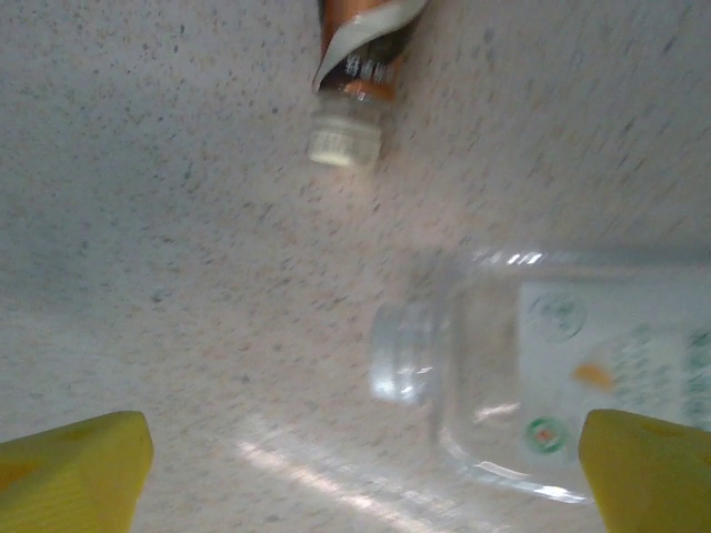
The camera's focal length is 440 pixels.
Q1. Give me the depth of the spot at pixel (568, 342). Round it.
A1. Around 19 cm

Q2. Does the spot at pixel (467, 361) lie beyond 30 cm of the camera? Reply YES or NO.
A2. NO

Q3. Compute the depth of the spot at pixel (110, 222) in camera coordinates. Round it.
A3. Around 26 cm

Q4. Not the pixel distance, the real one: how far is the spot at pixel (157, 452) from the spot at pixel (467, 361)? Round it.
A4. Around 18 cm

